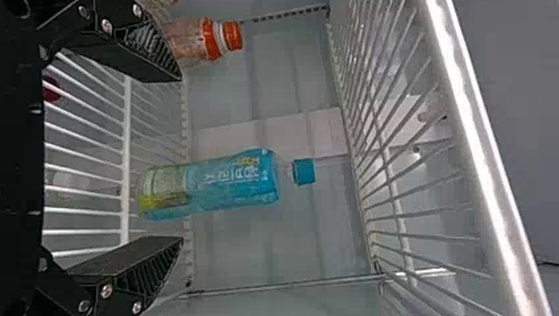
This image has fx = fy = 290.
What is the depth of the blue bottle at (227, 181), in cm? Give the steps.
Actual span ~ 19.8 cm
Opposite edges: (139, 195), (312, 168)
Span in the image = sqrt((312 - 139)**2 + (195 - 168)**2) = 175 px
Depth = focal length * actual span / span in the image = 290 * 19.8 / 175 = 32.8 cm
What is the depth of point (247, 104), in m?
0.53
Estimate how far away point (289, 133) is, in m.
0.49
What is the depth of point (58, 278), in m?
0.09
